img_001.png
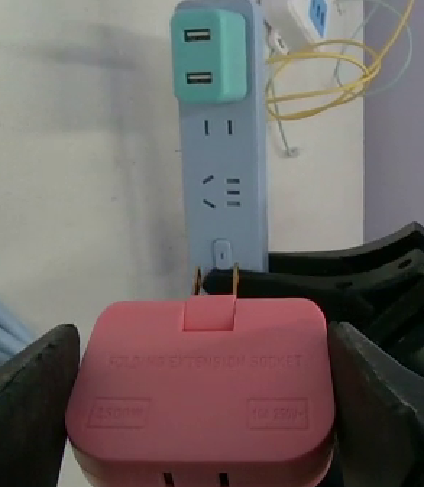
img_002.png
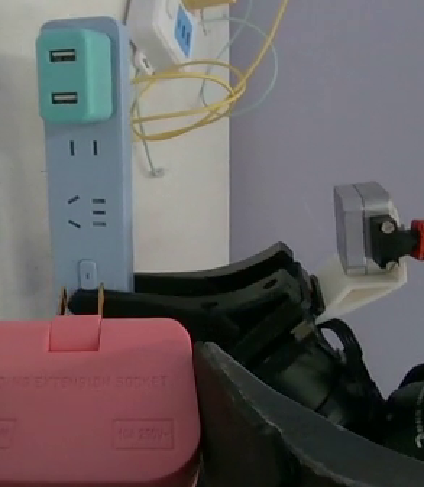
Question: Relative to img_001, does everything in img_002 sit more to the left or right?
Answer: left

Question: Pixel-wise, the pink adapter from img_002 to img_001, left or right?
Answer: right

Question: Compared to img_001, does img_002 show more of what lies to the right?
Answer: yes

